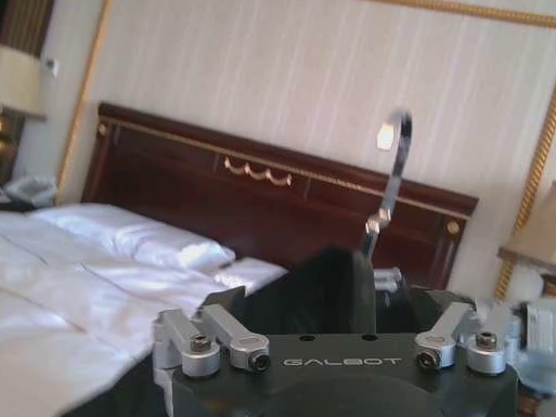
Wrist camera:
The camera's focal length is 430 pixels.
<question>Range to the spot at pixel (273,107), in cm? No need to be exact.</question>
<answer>208 cm</answer>
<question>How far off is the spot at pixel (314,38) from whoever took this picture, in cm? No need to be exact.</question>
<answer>201 cm</answer>
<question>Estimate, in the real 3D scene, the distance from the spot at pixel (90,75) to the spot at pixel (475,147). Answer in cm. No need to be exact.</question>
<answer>208 cm</answer>
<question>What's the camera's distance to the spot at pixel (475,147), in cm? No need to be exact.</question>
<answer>176 cm</answer>
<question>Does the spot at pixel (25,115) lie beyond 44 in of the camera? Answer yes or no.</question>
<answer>yes</answer>
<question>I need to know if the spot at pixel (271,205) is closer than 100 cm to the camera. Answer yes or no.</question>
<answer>no</answer>
